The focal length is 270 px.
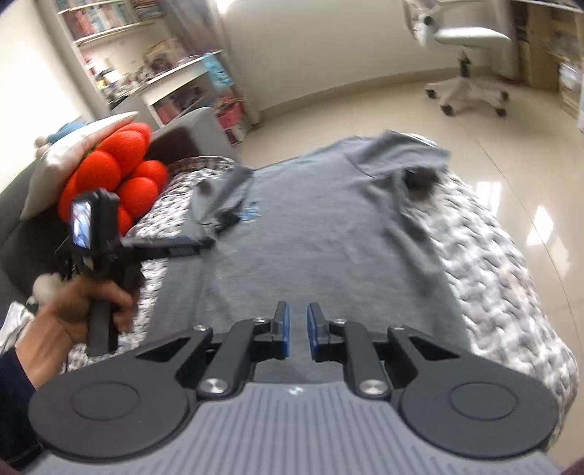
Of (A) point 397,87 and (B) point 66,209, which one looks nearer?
(B) point 66,209

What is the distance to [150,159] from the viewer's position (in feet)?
2.554

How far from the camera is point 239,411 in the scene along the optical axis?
49 millimetres

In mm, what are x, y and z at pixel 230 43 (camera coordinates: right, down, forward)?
(-494, -1572, 1674)

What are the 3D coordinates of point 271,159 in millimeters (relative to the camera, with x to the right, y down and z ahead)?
(-134, -498, 1567)

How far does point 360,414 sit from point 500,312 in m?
0.217

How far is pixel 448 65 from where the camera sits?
5.015ft

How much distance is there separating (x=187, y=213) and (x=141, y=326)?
0.244m

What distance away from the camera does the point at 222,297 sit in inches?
12.71

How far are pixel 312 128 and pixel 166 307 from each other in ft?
5.145

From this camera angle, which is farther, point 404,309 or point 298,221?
point 298,221

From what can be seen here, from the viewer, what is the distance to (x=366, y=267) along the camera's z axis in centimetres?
27.2

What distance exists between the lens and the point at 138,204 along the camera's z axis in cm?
61.6

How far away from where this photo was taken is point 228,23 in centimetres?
154.7

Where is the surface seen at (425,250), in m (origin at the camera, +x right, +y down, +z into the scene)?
(0.135, 0.008, 0.255)

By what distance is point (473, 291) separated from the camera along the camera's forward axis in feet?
0.682

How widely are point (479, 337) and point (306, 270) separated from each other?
0.636 ft

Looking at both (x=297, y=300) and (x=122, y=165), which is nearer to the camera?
(x=297, y=300)

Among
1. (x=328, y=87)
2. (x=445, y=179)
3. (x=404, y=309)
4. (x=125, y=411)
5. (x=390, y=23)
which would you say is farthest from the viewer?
(x=328, y=87)

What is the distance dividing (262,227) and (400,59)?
2.025m

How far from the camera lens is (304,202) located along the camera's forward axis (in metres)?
0.391

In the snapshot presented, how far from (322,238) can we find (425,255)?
125 millimetres

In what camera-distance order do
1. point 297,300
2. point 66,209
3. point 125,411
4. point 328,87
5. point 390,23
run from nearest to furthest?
point 125,411, point 297,300, point 66,209, point 390,23, point 328,87
